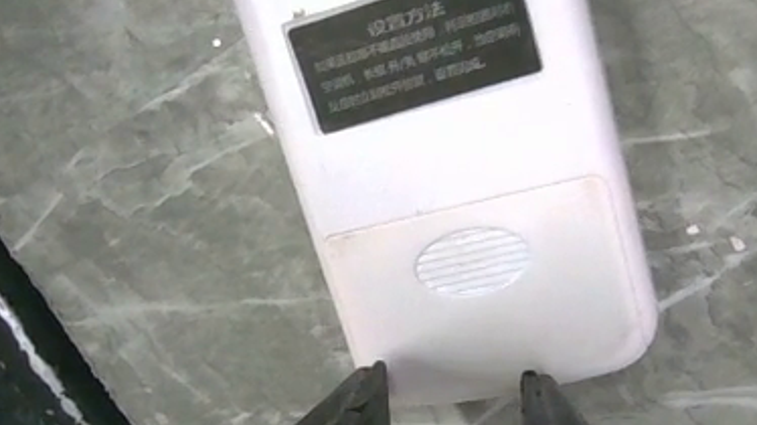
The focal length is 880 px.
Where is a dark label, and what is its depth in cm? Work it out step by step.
Pixel: (436, 41)
Opposite edges: (305, 83), (527, 14)
Span in the image = √((527 - 305)² + (83 - 14)²) = 232 px
True span ≈ 3.7 cm
Distance from the camera = focal length × true span / span in the image = 880 × 3.7 / 232 = 14.0 cm
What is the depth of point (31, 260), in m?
0.179
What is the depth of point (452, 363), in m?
0.151
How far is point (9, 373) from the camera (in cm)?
18.7
